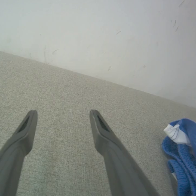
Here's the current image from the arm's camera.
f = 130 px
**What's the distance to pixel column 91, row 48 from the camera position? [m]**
About 0.503 meters

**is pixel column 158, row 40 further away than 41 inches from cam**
No

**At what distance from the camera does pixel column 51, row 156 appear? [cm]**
About 16.4 centimeters

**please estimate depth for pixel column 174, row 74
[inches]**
About 24.0 inches

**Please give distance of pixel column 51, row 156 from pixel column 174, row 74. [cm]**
About 60.3 centimeters

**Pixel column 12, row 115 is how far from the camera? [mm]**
About 183 millimeters

